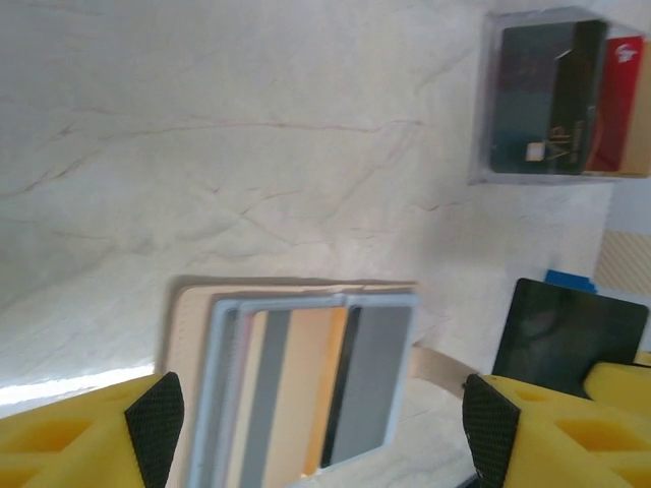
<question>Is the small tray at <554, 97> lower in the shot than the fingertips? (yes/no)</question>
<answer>No</answer>
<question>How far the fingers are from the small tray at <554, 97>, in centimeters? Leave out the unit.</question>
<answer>24.2</answer>
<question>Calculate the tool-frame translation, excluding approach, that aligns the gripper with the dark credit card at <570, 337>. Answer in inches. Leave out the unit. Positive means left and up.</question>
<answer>-4.4, -1.7</answer>
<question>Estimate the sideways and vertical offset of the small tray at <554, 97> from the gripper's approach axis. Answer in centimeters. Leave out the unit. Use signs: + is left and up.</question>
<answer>-14.3, 4.8</answer>
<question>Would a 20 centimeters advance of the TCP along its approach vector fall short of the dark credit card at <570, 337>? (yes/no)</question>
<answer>No</answer>
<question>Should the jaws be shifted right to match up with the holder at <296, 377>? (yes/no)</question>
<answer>No</answer>
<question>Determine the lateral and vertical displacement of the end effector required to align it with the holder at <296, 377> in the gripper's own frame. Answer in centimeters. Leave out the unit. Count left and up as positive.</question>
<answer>1.1, -6.3</answer>
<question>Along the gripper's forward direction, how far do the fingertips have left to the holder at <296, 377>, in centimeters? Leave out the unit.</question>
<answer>7.1</answer>
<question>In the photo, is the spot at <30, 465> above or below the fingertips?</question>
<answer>Below</answer>
